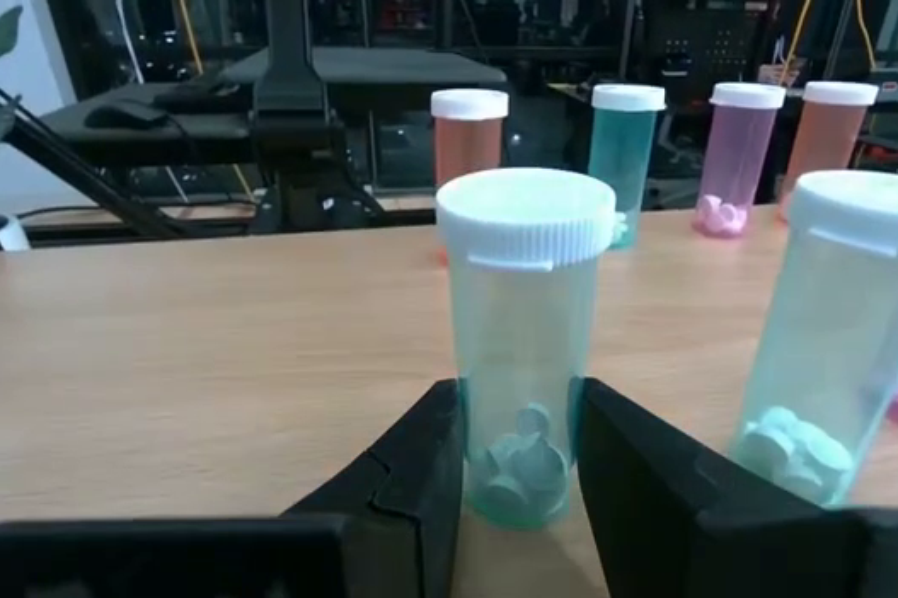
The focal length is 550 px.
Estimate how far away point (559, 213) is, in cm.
7.6
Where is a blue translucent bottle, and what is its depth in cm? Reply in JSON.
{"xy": [627, 104], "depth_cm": 20.4}
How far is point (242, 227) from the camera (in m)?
0.605
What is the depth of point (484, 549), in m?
0.099
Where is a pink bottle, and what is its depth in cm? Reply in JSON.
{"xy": [745, 103], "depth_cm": 21.7}
